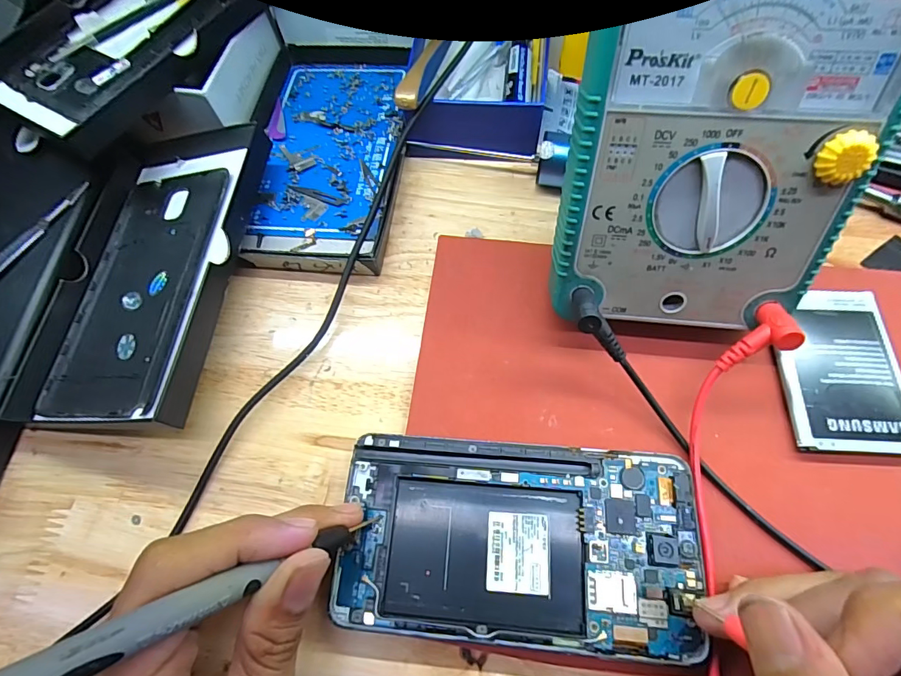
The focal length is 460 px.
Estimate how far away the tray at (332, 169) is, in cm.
28.6
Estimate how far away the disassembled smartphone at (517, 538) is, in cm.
19.2
